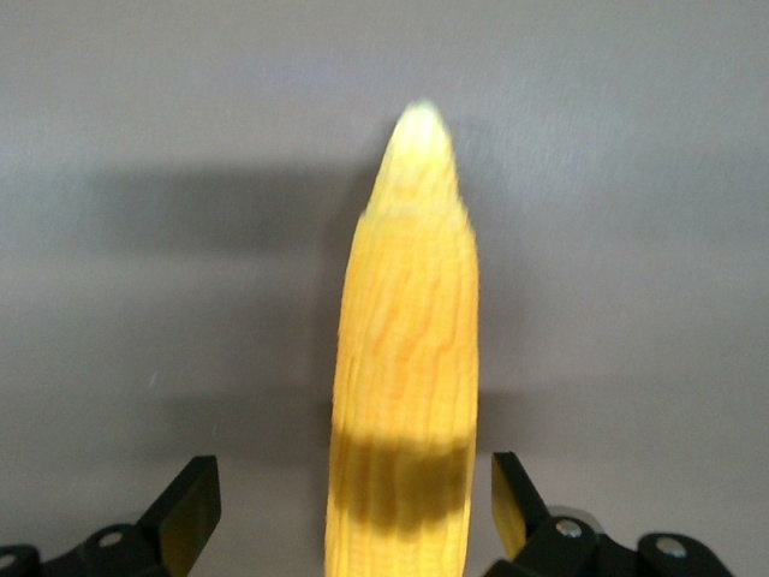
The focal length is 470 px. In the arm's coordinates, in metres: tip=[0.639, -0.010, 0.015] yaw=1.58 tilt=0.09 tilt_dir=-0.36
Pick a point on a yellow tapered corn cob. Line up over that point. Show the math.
Yellow tapered corn cob: at (406, 357)
Spot straight below the gripper: (356, 459)
Gap right in the image ≈ 0.017 m
Gap up in the image ≈ 0.045 m
Image right, in the arm's axes = (cos(yaw), sin(yaw)) = (cos(1.58), sin(1.58)) = (-0.009, 1.000)
Image up, in the arm's axes = (-sin(yaw), cos(yaw)) = (-1.000, -0.009)
Move = gap right × image right + gap up × image up = 0.017 × (-0.009, 1.000) + 0.045 × (-1.000, -0.009) = (-0.045, 0.017) m
Goal = tip + move = (0.639, -0.010) + (-0.045, 0.017) = (0.594, 0.007) m
Distance to move = √((-0.045)² + 0.017²) = 0.048 m
Already lined up (within 0.02 m)? 0.048 ≥ 0.02, so no
